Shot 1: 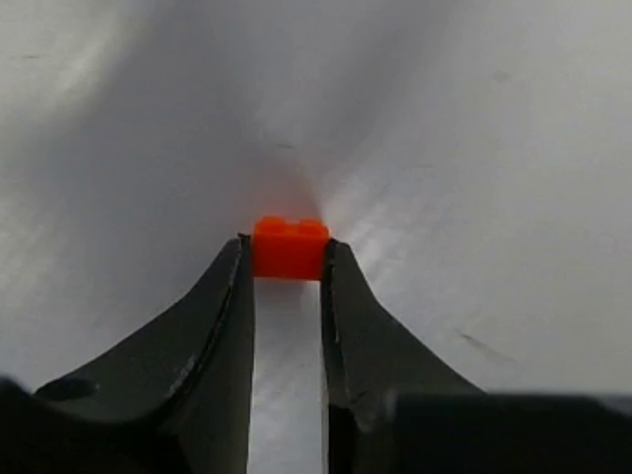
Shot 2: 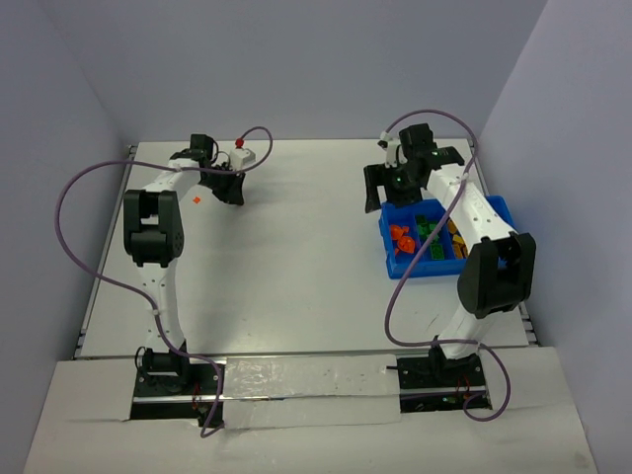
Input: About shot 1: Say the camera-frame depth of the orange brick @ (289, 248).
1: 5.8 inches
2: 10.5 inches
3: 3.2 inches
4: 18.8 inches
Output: 1
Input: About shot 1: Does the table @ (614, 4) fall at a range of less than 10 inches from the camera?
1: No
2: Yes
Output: 2
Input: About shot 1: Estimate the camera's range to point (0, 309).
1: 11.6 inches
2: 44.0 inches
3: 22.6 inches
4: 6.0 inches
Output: 4
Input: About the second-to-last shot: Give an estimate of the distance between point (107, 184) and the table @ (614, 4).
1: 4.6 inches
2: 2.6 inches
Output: 1
